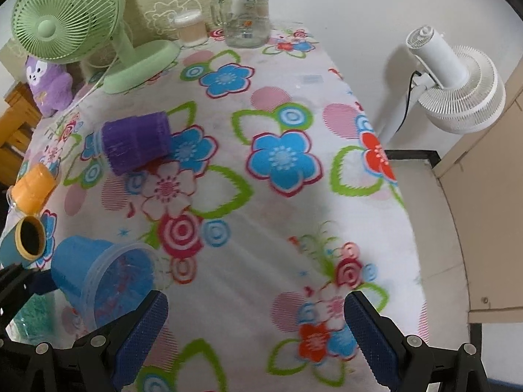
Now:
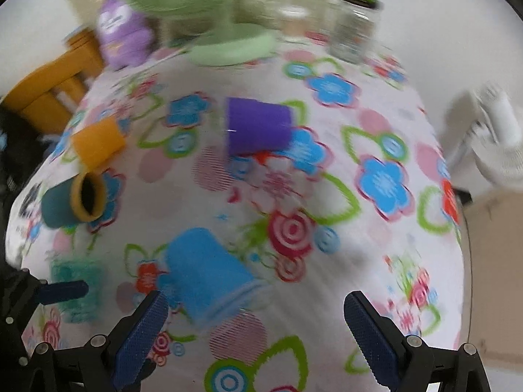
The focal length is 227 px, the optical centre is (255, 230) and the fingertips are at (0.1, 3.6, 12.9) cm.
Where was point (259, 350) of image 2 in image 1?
[173, 356]
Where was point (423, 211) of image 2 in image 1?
[338, 175]
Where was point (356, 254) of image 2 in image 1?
[251, 241]
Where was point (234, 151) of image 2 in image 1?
[126, 168]
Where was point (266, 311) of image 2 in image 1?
[169, 316]
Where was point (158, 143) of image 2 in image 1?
[77, 178]
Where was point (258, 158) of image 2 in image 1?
[149, 169]
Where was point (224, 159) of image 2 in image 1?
[122, 179]
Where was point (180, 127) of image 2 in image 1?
[92, 159]
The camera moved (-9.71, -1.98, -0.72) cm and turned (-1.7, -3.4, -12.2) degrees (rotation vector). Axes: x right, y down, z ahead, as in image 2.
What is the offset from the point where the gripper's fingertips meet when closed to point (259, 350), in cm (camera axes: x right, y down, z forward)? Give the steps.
Same point in image 1: (173, 356)
Lens distortion: too large to triangulate
Depth by eye ≈ 20.1 cm
Right of the camera ≈ 0.5 cm
Down from the camera ≈ 11.8 cm
Offset = (right, down, depth) - fingertips = (0.5, 11.8, 20.1) - (0.1, 3.6, 12.9) = (0.4, 8.2, 7.2) cm
Would the fingertips close on that exact spot? no
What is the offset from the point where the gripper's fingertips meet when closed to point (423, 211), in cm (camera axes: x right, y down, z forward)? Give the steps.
Same point in image 1: (338, 175)
Lens distortion: too large to triangulate
Depth by eye ≈ 22.4 cm
Right of the camera ≈ 21.0 cm
Down from the camera ≈ -2.3 cm
Offset = (right, down, depth) - fingertips = (21.0, -2.3, 22.4) - (0.1, 3.6, 12.9) = (20.9, -5.9, 9.5) cm
Would the fingertips close on that exact spot? no
